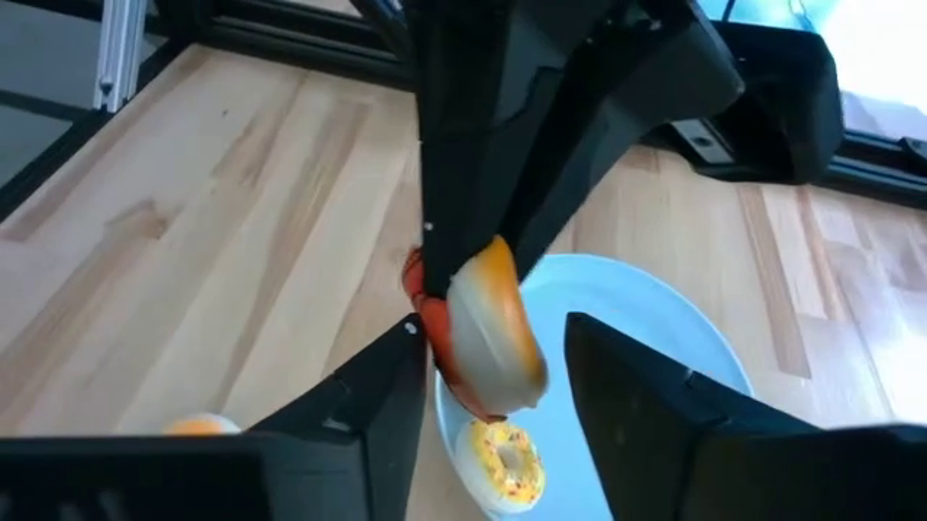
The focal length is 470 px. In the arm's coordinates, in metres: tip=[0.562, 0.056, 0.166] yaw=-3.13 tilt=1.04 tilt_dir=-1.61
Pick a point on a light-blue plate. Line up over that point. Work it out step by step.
Light-blue plate: at (590, 284)
Going straight down, the gripper lands at: (504, 339)
Error right in the picture ≈ 0.092 m
Error up in the picture ≈ 0.134 m
Picture right, in the arm's axes = (cos(yaw), sin(yaw)) = (cos(-3.13), sin(-3.13)) = (-1.000, -0.012)
Picture up, in the arm's axes = (-sin(yaw), cos(yaw)) = (0.012, -1.000)
Move = error right × picture right + error up × picture up = 0.092 × (-1.000, -0.012) + 0.134 × (0.012, -1.000) = (-0.090, -0.135) m
Goal = tip + move = (0.562, 0.056) + (-0.090, -0.135) = (0.472, -0.079) m
Distance to move = √((-0.090)² + (-0.135)²) = 0.162 m
Lined up already (within 0.02 m)? 0.162 ≥ 0.02, so no
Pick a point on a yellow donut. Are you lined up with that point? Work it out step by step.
Yellow donut: at (497, 460)
Going straight down, the gripper lands at: (504, 339)
Error right in the picture ≈ 0.019 m
Error up in the picture ≈ 0.013 m (measured in the arm's xy plane; from this camera angle, the point appears below the landing spot)
Picture right, in the arm's axes = (cos(yaw), sin(yaw)) = (cos(-3.13), sin(-3.13)) = (-1.000, -0.012)
Picture up, in the arm's axes = (-sin(yaw), cos(yaw)) = (0.012, -1.000)
Move = error right × picture right + error up × picture up = 0.019 × (-1.000, -0.012) + 0.013 × (0.012, -1.000) = (-0.019, -0.013) m
Goal = tip + move = (0.562, 0.056) + (-0.019, -0.013) = (0.543, 0.043) m
Distance to move = √((-0.019)² + (-0.013)²) = 0.023 m
Lined up (within 0.02 m)? 0.023 ≥ 0.02, so no
